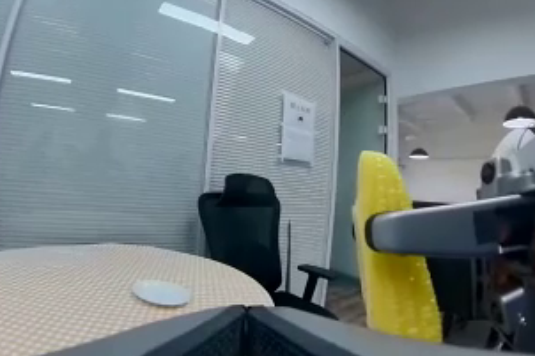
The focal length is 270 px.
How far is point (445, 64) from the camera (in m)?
2.201
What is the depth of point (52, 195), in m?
1.067
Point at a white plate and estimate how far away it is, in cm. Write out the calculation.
Pixel: (163, 293)
Edge pixels: (133, 293), (190, 293)
Size in the image = 190 - 133 = 57 px
True size: about 14.6 cm
Depth = focal length * true size / size in the image = 270 * 14.6 / 57 = 69.2 cm
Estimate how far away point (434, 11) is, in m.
2.244
